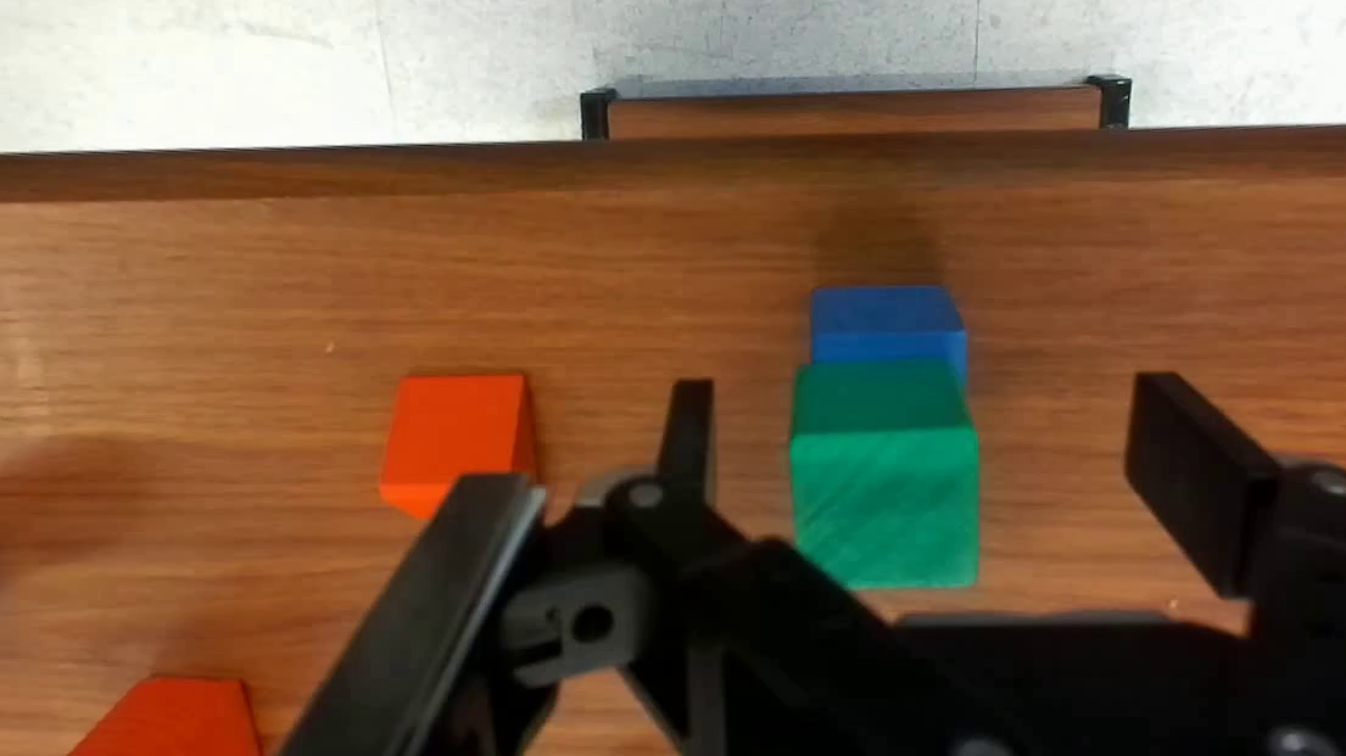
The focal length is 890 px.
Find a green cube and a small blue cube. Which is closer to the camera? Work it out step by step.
Green cube: at (884, 507), depth: about 15.1 cm
Small blue cube: at (887, 311), depth: about 18.2 cm
Comparison: 15.1 < 18.2
Closer: green cube
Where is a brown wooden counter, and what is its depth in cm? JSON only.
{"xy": [303, 280], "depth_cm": 20.6}
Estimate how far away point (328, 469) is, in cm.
22.3
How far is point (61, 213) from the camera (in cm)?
20.4
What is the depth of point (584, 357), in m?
0.209
